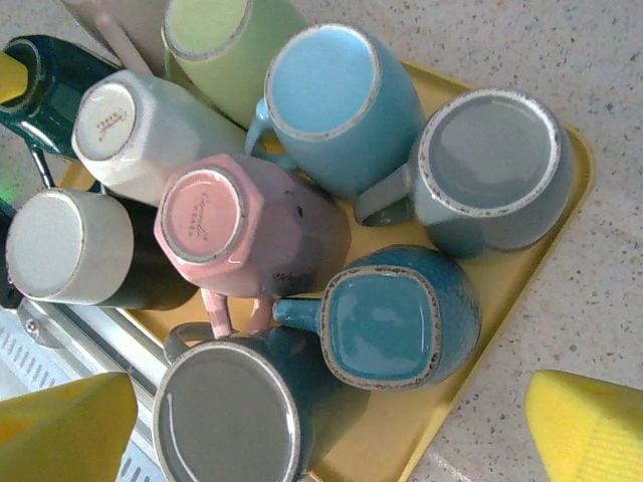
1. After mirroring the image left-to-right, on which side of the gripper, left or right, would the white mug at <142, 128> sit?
right
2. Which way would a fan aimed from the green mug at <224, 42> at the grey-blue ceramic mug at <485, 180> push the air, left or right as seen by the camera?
right
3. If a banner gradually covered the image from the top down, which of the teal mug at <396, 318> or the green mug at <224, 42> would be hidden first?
the green mug
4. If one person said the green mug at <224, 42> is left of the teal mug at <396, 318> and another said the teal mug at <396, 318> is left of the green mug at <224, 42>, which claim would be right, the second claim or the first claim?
the first claim
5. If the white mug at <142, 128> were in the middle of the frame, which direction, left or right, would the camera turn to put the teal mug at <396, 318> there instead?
right
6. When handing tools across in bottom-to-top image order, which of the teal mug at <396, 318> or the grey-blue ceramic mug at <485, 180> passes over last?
the grey-blue ceramic mug
